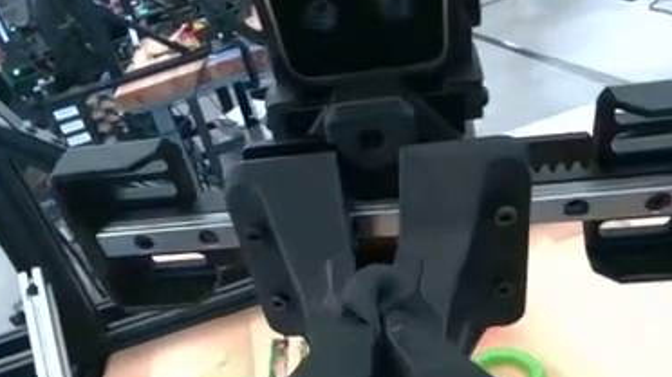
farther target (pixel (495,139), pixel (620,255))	Pixel (620,255)
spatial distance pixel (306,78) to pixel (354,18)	2.1 centimeters
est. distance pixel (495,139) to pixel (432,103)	3.0 centimeters
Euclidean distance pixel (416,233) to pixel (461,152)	2.1 centimeters
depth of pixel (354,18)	15.0 centimeters
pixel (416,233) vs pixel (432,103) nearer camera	Pixel (416,233)
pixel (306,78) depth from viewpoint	16.1 centimeters
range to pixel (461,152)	13.6 centimeters
